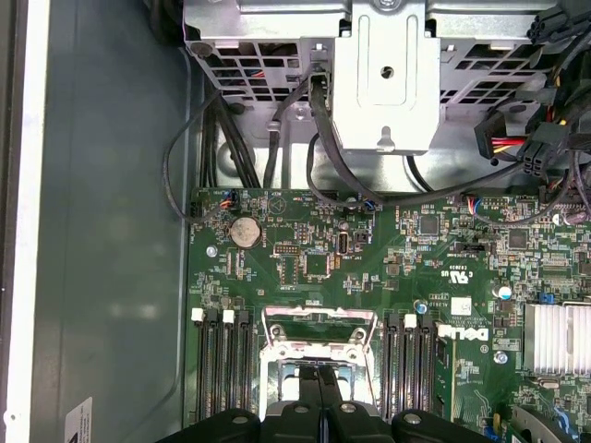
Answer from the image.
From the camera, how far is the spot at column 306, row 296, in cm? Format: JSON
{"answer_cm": 24.7}
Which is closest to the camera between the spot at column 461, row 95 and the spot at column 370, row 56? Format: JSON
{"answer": "spot at column 370, row 56"}
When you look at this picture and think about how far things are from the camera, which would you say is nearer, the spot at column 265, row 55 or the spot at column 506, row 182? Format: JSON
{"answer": "spot at column 265, row 55"}
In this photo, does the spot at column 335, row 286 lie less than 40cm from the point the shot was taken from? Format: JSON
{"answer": true}
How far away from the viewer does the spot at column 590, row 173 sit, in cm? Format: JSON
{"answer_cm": 23.4}
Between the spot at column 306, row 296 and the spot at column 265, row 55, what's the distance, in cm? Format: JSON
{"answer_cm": 15.0}
